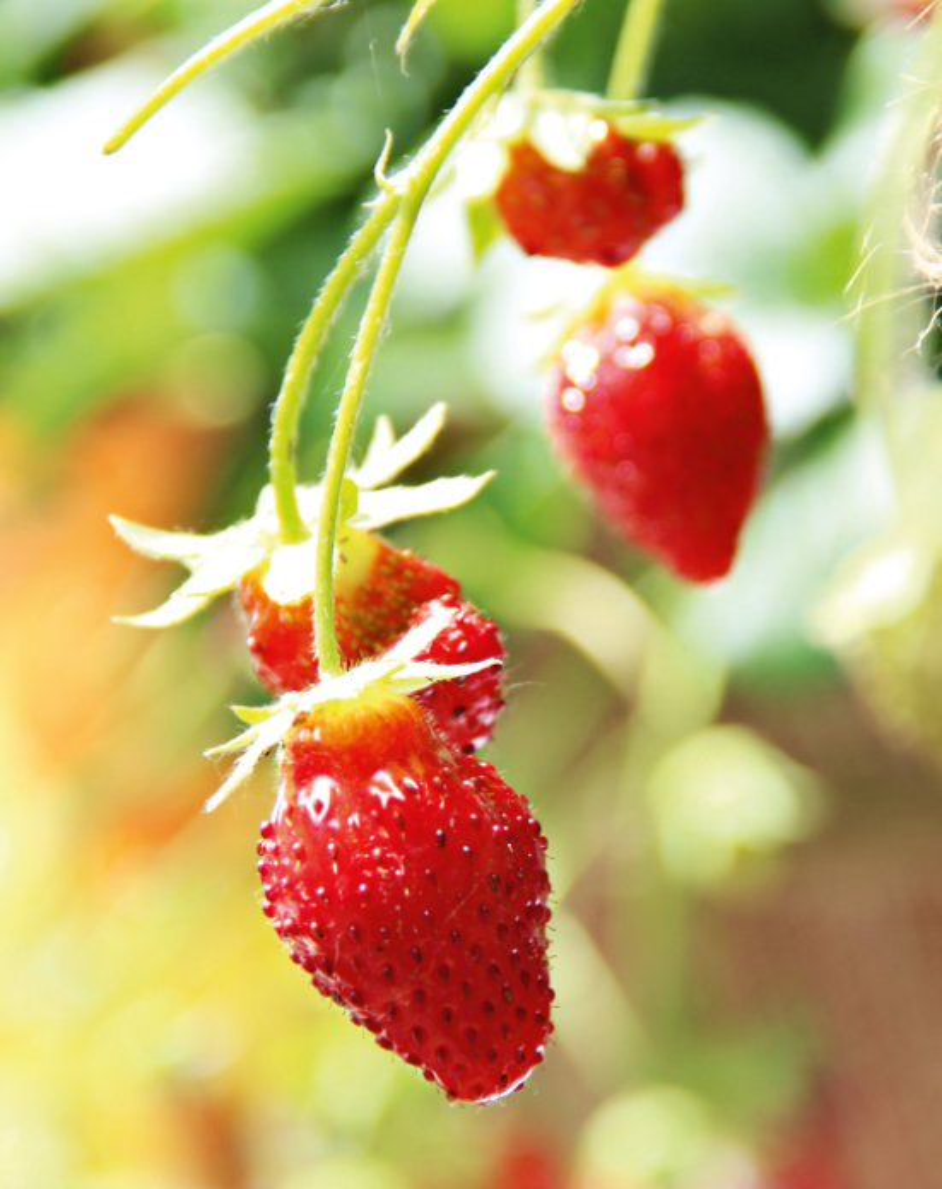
* **the green stem at [346, 438] end-to-end length (centimeters):** 1.9
* **the star-shaped calyx leaf at [300, 557] tip-to-tip length (centimeters):** 1.9
* **distance from the star-shaped calyx leaf at [300, 557] to the green stem at [346, 438] (centimeters):** 1.7
* **the hairy stem at [306, 366] width estimate (centimeters):** 0.1
